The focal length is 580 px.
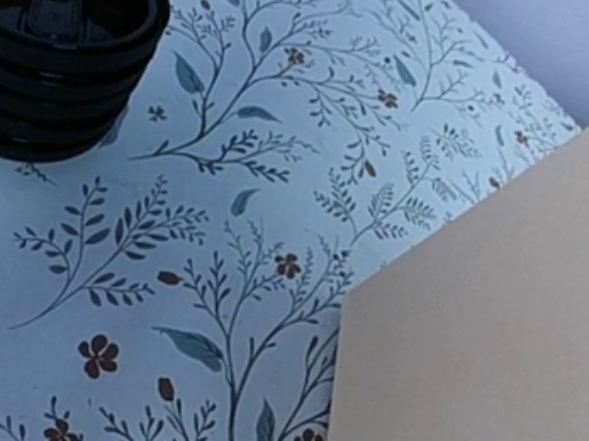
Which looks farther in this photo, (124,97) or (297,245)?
(297,245)

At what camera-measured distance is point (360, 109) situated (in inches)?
14.99

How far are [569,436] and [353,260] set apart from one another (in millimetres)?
179

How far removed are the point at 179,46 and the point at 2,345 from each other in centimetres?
20.2

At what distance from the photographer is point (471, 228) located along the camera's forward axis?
220mm

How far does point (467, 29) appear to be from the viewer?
563 mm

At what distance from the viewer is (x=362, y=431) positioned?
21.6 centimetres

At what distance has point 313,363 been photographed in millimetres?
257

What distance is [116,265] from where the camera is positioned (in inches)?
9.17

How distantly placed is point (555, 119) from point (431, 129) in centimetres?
23.5

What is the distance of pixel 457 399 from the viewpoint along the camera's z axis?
18.0cm

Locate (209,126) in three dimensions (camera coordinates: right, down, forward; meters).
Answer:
(-0.045, -0.050, 0.303)

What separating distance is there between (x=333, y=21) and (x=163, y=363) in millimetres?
305

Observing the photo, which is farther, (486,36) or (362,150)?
(486,36)

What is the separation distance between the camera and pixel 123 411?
0.665 ft

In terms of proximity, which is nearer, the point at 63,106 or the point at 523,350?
the point at 523,350

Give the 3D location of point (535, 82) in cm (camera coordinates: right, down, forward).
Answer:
(26.4, -15.5, 58.9)

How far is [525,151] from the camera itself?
481mm

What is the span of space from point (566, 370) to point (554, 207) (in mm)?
60

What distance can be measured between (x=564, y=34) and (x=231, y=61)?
45.4cm

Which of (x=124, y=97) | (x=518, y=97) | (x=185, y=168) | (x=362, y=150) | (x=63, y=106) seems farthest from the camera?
(x=518, y=97)

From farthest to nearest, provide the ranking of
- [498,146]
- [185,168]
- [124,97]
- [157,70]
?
1. [498,146]
2. [157,70]
3. [185,168]
4. [124,97]

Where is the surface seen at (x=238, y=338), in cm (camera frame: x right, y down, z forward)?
(-2.4, 5.1, 24.4)
